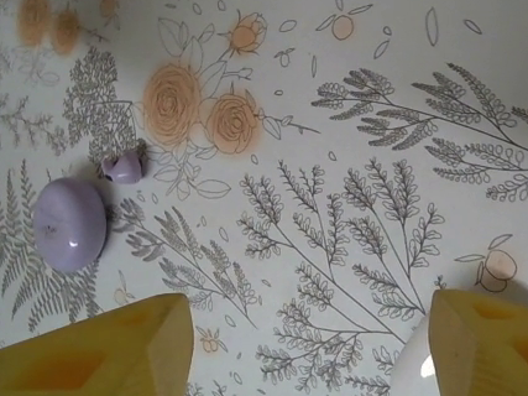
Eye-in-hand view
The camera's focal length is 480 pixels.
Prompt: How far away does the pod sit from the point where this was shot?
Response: approx. 9.5 inches

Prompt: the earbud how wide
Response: approx. 0.7 inches

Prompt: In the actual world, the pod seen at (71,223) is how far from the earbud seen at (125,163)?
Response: approx. 1.7 inches

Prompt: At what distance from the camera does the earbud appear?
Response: approx. 9.2 inches

